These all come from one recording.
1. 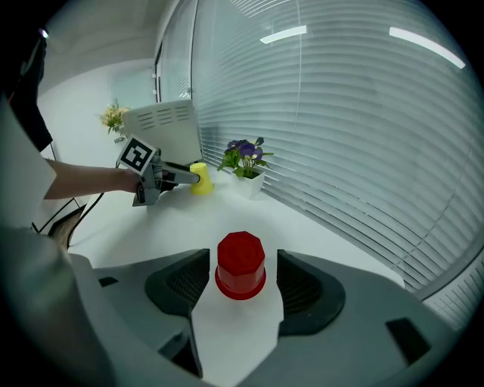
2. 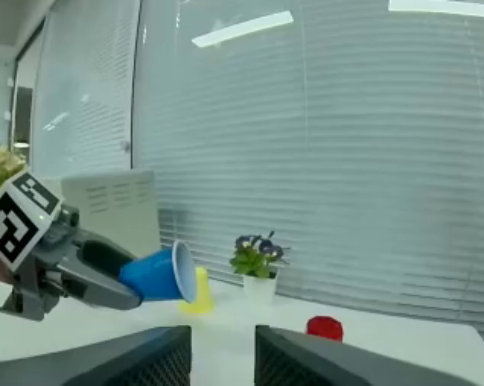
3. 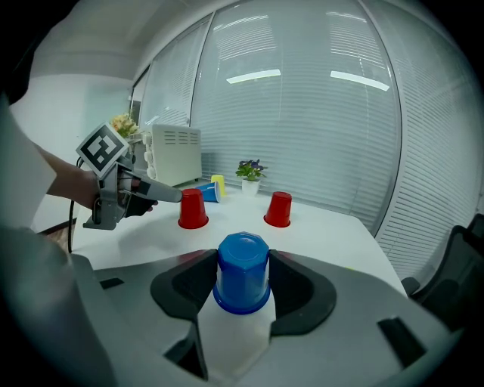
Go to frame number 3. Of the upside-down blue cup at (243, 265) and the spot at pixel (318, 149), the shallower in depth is the upside-down blue cup at (243, 265).
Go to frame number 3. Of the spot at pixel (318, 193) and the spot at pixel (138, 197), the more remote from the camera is the spot at pixel (318, 193).
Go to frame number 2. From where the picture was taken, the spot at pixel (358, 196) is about 44.6 cm away.
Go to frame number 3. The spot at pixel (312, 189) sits 42.9 cm from the camera.
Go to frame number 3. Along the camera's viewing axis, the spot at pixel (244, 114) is 47.8 cm out.
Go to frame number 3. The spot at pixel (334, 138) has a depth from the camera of 34.3 cm.
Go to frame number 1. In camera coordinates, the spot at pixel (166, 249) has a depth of 17.2 cm.
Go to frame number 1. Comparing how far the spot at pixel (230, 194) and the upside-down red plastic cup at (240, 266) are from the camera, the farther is the spot at pixel (230, 194).
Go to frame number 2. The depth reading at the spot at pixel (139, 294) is 22.0 cm.
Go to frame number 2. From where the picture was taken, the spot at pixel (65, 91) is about 93.1 cm away.
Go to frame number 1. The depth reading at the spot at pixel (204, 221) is 23.2 cm.
